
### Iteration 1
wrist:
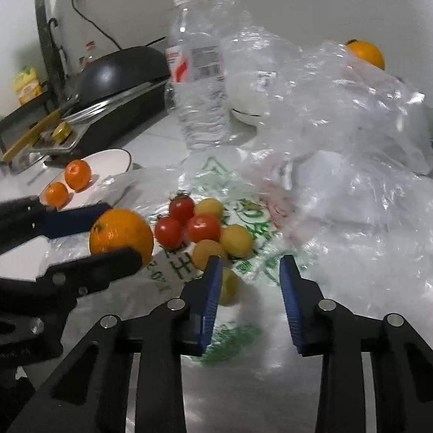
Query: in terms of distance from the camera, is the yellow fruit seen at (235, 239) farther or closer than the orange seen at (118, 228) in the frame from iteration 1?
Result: farther
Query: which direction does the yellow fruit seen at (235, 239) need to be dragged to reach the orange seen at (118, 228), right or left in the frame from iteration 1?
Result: left

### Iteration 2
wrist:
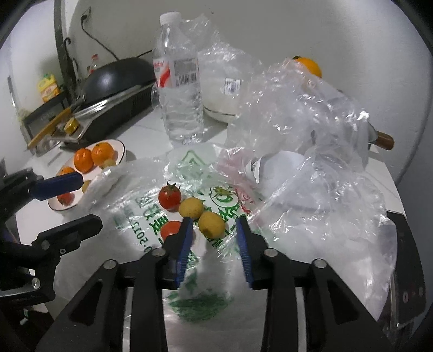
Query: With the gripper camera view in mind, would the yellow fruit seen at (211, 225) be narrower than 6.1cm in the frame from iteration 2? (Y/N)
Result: Y
